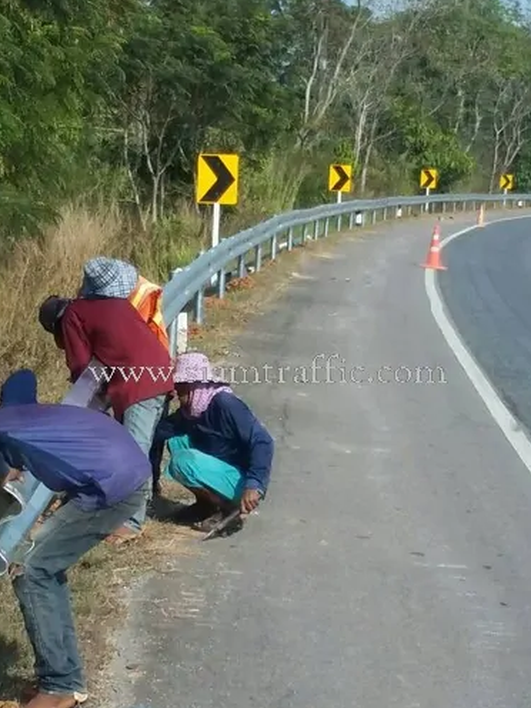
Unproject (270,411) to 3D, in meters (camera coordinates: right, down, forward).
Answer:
(0.04, 0.45, 10.42)

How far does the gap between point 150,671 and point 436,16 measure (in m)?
45.7

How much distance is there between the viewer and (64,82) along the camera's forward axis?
12.6m

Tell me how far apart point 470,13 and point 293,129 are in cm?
2964

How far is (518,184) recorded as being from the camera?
222ft

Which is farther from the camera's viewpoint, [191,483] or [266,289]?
[266,289]

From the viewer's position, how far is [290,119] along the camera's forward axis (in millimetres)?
28760

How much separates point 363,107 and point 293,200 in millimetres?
20111

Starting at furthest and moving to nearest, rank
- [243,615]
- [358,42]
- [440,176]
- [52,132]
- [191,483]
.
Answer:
1. [440,176]
2. [358,42]
3. [52,132]
4. [191,483]
5. [243,615]

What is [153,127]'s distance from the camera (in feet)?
80.7

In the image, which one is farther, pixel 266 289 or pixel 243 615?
pixel 266 289

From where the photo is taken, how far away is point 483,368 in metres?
12.8

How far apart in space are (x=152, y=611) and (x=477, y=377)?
6841mm

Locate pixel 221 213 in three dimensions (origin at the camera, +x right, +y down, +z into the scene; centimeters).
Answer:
(-72, -231, 2215)

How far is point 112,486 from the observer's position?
4.61 m

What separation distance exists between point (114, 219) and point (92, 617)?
9902 mm

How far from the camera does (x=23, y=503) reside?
4.64m

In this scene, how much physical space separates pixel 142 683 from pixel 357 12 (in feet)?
132

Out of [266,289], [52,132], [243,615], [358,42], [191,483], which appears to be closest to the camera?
[243,615]

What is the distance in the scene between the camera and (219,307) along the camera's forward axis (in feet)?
49.9

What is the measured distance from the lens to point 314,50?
41389mm

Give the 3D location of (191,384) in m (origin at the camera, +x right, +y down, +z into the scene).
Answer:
(-0.39, 0.16, 7.06)

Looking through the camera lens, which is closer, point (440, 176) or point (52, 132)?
point (52, 132)
